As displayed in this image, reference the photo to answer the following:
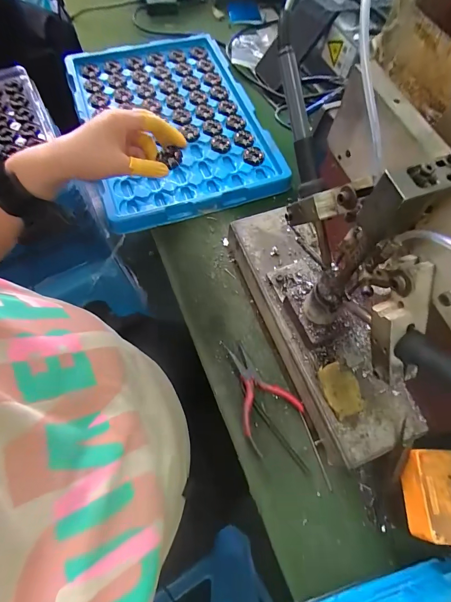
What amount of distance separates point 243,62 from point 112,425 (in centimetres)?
68.6

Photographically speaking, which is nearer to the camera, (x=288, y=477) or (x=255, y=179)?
(x=288, y=477)

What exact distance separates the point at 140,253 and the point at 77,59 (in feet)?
2.555

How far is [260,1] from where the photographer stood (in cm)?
71.8

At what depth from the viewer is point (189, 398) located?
0.586 meters

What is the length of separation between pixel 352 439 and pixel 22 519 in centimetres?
26.9

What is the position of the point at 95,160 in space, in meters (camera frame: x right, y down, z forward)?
(-0.139, -0.150, 0.354)

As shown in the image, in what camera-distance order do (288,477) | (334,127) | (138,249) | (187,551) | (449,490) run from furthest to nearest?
1. (138,249)
2. (187,551)
3. (288,477)
4. (449,490)
5. (334,127)

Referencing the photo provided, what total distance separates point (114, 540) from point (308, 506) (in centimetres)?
19.3

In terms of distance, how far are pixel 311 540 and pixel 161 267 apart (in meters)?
1.197

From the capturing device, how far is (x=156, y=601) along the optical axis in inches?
28.08

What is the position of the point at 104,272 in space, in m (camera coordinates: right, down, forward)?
(-0.290, -0.069, 0.793)

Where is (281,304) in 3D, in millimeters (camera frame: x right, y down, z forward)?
(63, 4, 370)

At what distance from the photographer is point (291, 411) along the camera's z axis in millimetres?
371

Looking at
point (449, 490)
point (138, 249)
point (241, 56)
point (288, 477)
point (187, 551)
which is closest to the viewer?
point (449, 490)

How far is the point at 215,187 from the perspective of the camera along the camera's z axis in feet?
1.609

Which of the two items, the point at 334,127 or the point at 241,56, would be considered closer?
the point at 334,127

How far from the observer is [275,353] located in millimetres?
404

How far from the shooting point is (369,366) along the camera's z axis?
0.346 metres

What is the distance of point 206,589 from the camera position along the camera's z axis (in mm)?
725

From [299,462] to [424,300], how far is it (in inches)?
8.81

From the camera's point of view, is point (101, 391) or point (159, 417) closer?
point (101, 391)

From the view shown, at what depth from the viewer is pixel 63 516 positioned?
8.82 inches
